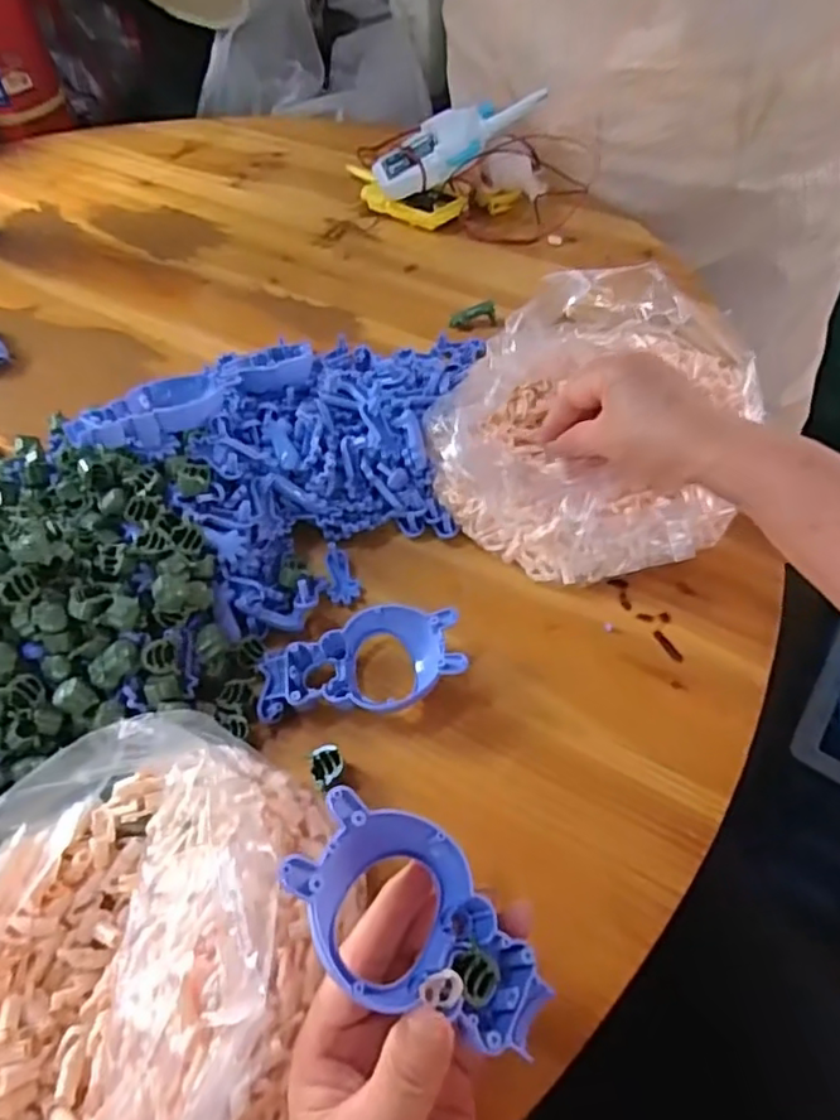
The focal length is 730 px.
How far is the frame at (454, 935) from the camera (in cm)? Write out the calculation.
Endpoints: (280, 880), (551, 991)
Physical size ≈ 10.1 cm
Apparent size = √((551 − 280)² + (991 − 880)²) = 293 px
Distance from the camera = focal length × physical size ÷ apparent size = 730 × 10.1 ÷ 293 = 25.2 cm
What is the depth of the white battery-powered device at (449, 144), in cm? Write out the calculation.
Endpoints: (388, 199), (541, 89)
Physical size ≈ 17.6 cm
Apparent size = √((541 − 388)² + (199 − 89)²) = 188 px
Distance from the camera = focal length × physical size ÷ apparent size = 730 × 17.6 ÷ 188 = 68.3 cm
